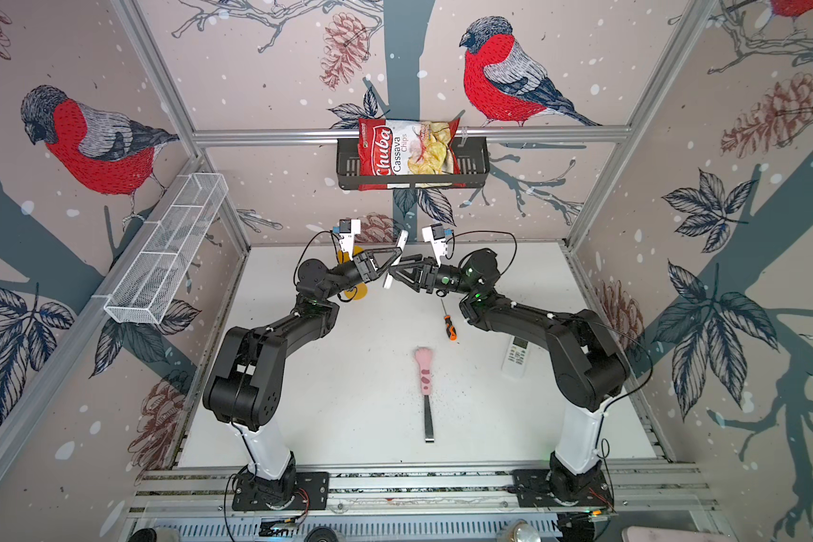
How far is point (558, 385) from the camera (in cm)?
55.7
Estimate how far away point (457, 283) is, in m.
0.749
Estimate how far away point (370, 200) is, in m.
1.154
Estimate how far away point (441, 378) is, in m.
0.920
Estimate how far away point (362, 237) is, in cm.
126.9
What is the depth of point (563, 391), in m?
0.547
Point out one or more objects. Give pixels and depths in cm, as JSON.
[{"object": "white battery cover", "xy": [414, 344], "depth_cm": 98.3}]
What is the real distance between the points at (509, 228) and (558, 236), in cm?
20.5
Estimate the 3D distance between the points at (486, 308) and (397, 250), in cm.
22.1
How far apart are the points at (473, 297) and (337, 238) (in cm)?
32.0
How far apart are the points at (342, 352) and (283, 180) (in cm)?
56.6
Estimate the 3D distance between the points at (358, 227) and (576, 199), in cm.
80.6
